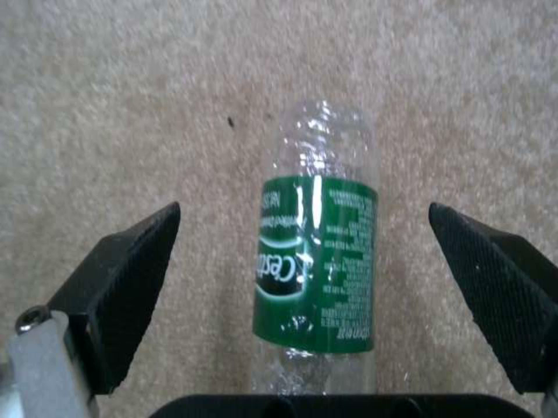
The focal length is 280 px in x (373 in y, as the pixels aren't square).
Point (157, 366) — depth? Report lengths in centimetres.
16.8 centimetres.
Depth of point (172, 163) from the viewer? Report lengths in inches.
7.3 inches.
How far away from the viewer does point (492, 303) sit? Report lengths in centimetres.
8.4 centimetres.
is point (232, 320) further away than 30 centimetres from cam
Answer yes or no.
No.
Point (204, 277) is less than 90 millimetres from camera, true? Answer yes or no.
No.
